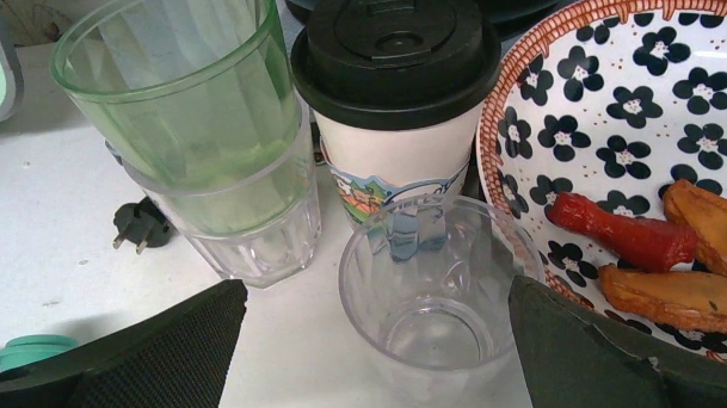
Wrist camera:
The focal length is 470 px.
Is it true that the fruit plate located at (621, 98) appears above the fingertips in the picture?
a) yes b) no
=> a) yes
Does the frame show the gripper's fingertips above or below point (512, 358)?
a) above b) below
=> a) above
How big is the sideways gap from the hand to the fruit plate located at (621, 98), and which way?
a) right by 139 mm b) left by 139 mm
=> a) right by 139 mm
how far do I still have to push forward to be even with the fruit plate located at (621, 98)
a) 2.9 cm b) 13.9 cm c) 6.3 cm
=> b) 13.9 cm
